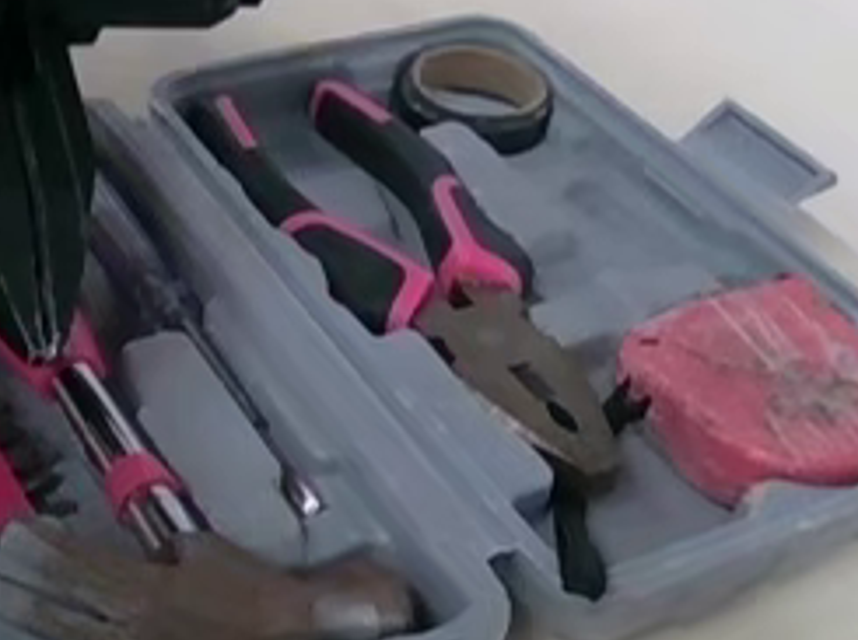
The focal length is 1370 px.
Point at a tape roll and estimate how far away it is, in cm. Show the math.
Pixel: (485, 85)
Edges: (402, 71), (550, 115)
Size in pixels = √((550 − 402)² + (115 − 71)²) = 154 px
Actual size ≈ 4.1 cm
Depth = focal length × actual size / size in pixels = 1370 × 4.1 / 154 = 36.5 cm
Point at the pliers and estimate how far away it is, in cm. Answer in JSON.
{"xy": [467, 295], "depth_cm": 30.5}
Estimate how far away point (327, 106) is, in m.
0.353
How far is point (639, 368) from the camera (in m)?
0.288
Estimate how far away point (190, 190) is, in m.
0.319
